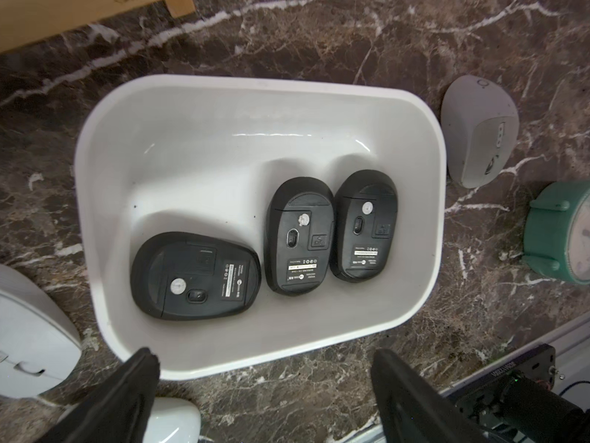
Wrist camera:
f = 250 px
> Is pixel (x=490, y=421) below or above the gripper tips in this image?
Below
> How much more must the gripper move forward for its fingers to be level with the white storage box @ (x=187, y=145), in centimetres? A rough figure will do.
Approx. 13 centimetres
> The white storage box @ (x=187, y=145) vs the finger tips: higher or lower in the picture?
Higher
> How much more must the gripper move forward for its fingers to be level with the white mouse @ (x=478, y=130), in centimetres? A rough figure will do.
Approx. 18 centimetres
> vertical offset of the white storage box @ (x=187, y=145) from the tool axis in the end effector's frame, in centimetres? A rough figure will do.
Up: 5 centimetres
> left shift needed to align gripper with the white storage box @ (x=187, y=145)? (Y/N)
Y
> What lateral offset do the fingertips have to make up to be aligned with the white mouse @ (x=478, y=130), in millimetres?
Right: 203 millimetres
